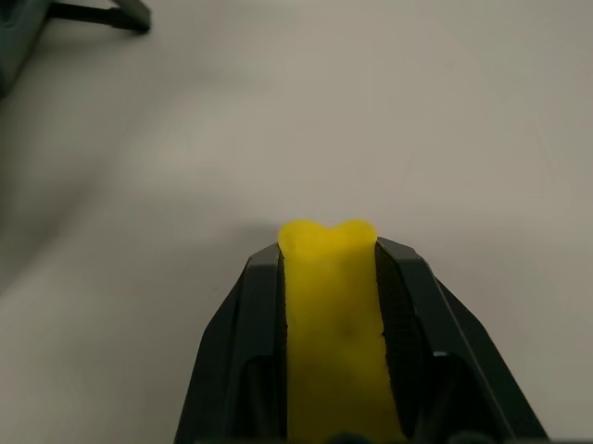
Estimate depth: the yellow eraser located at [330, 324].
Approximately 8.4 cm

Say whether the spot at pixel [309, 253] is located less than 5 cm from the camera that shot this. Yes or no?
No

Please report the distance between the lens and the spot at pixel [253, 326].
Approximately 6.5 cm

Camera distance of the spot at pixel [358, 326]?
Approximately 8.4 cm

